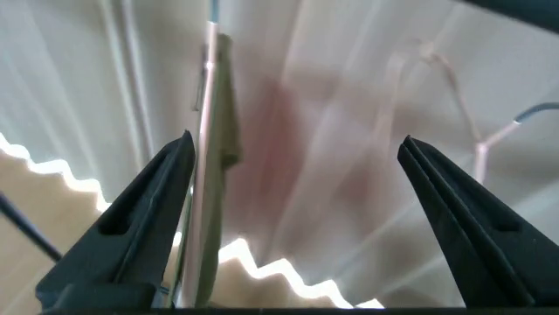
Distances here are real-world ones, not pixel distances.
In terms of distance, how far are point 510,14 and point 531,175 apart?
28.8 centimetres

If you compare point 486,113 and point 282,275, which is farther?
point 282,275

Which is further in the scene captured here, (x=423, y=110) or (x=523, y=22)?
(x=423, y=110)

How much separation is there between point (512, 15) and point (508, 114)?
5.53 inches

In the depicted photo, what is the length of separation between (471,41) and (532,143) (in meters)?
0.205

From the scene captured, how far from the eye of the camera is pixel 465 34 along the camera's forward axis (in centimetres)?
32.0

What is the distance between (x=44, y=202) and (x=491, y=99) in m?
1.214

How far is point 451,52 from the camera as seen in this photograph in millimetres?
339

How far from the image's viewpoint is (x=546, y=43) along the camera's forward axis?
308 millimetres

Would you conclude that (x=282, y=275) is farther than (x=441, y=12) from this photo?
Yes

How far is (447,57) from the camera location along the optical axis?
344mm

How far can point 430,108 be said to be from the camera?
1.336 feet

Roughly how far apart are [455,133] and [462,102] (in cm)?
6.0

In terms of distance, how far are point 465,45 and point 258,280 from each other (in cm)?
87.2

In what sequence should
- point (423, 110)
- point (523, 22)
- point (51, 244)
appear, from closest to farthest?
point (523, 22) → point (423, 110) → point (51, 244)

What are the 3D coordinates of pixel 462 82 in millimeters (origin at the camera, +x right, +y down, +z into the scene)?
(239, -98, 364)

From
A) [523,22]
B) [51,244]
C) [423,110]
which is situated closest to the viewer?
[523,22]

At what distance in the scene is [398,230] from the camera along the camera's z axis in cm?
66.1

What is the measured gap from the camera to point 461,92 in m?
0.375

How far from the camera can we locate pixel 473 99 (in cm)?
37.8

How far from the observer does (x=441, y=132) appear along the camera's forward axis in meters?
0.433

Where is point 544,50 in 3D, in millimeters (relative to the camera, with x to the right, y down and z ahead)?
(299, -121, 314)

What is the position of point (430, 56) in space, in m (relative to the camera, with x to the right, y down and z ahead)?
(0.190, -0.127, 0.351)
